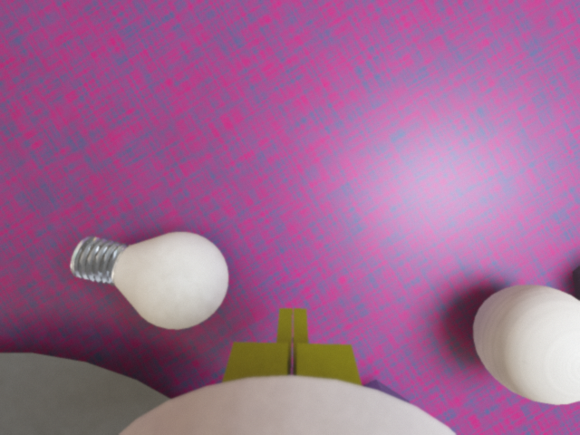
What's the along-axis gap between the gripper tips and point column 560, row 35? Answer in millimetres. 62
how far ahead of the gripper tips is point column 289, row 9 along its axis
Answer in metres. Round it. 0.06
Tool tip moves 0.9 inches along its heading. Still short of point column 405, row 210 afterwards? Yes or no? yes
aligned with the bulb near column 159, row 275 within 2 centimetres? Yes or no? no
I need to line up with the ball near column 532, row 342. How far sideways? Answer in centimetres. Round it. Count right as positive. +8
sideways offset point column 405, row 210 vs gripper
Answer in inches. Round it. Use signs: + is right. +2
